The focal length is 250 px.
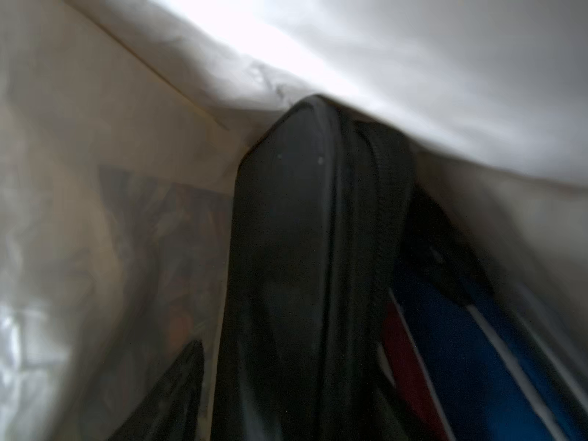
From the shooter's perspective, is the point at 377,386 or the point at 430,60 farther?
the point at 377,386

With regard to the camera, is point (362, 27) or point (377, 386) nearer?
point (362, 27)

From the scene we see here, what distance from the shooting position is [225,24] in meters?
0.06

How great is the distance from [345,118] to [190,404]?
82 millimetres

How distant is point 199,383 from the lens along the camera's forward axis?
0.224 feet

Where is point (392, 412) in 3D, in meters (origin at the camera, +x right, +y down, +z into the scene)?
(0.025, 0.046, 0.065)

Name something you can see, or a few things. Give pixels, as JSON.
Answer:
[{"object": "black-edged case", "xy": [298, 248]}]

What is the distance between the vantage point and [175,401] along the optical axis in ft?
0.20

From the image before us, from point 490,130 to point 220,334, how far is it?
0.13 meters

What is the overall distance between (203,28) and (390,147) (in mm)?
60

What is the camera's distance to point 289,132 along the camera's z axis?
88 millimetres

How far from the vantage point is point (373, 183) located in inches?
2.80

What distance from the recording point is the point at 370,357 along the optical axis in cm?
7.5

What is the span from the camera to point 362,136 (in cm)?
7.0

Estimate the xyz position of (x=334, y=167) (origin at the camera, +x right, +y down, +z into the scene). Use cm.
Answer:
(1.1, -1.4, 6.8)

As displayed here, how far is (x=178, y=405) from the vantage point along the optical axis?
2.41 inches

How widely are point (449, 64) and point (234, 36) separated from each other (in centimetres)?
5.2
